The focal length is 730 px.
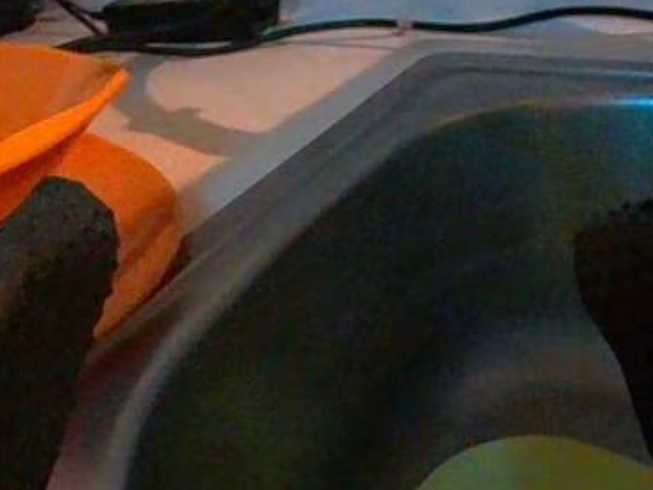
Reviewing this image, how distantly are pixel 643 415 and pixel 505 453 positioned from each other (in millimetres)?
284

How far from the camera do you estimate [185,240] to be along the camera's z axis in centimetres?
26.8

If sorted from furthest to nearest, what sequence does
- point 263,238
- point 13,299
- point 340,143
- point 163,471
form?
point 340,143
point 263,238
point 163,471
point 13,299

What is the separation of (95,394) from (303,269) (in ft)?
0.329

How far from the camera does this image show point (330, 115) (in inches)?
14.74

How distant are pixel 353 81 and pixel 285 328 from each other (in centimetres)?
19.1

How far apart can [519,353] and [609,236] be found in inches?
12.73

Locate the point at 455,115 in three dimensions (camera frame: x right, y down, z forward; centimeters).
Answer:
(6.5, -6.7, 36.4)

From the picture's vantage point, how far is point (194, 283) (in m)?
0.245

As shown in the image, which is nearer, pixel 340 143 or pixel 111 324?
pixel 111 324

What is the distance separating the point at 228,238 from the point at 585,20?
0.952ft

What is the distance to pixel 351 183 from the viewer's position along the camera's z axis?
310 millimetres

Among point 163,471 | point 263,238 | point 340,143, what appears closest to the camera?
point 163,471

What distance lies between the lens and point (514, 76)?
1.282 feet

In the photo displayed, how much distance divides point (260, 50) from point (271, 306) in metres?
0.273

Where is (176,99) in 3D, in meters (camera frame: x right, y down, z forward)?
(-0.092, -0.089, 0.427)

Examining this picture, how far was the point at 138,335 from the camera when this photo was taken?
0.223m

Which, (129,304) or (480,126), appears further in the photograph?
(480,126)

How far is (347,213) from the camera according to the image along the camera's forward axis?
0.307m

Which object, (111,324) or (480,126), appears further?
(480,126)

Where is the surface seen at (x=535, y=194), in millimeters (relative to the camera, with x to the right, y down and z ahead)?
(111, -28, 387)

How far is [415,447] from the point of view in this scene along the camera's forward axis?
36.2 centimetres

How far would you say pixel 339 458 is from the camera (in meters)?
0.315
